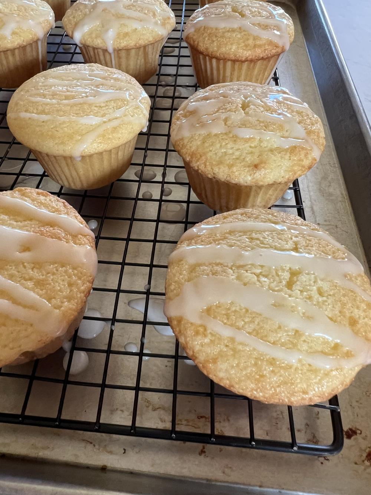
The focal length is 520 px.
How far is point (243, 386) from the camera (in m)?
0.198
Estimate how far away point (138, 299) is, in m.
0.257
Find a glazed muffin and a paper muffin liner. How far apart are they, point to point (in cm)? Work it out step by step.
Glazed muffin: at (245, 143), depth ≈ 25.3 cm
Paper muffin liner: at (232, 192), depth ≈ 26.3 cm
Gap in the image plane ≈ 2.3 cm
Depth gap = 26.3 - 25.3 = 1.0 cm
Straight-line distance = √(gap in the image plane² + depth gap²) = √(2.3² + 1.0²) = 2.5 cm
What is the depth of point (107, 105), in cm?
27.0
